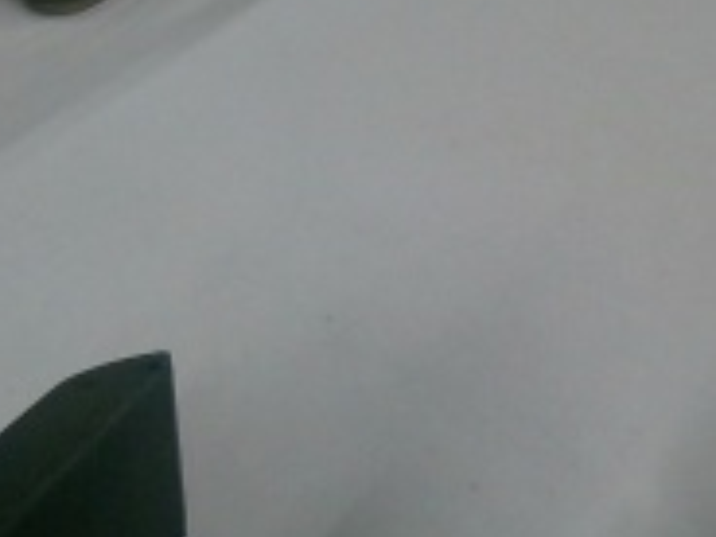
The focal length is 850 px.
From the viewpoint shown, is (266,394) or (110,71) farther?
(110,71)

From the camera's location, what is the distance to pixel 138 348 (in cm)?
14.8

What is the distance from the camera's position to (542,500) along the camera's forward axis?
0.13m

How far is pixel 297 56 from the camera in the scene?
0.657ft

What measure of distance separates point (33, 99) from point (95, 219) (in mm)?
40

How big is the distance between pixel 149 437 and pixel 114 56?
13.3 centimetres

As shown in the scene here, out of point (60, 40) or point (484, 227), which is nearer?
point (484, 227)

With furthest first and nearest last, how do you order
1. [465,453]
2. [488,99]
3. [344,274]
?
[488,99] > [344,274] > [465,453]

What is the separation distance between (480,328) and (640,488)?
3.9 centimetres

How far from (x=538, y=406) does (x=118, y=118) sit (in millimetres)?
109

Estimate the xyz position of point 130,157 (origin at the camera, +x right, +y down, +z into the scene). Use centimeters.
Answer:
(-4.5, -2.2, 17.9)

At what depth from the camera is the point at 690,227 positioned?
16.3cm

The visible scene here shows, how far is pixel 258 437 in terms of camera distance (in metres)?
0.14

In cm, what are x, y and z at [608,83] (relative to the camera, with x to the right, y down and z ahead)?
(5.8, -4.2, 19.2)

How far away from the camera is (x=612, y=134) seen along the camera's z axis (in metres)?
0.18

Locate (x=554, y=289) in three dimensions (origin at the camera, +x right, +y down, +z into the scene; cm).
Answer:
(3.6, 0.4, 15.4)

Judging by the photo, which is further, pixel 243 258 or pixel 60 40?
pixel 60 40

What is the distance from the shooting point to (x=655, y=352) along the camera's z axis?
144mm

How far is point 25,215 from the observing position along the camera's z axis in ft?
0.55

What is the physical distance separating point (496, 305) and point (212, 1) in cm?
11.1

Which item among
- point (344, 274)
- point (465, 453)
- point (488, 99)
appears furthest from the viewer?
point (488, 99)

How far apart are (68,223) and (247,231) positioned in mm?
34

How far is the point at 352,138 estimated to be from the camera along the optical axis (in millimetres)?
182
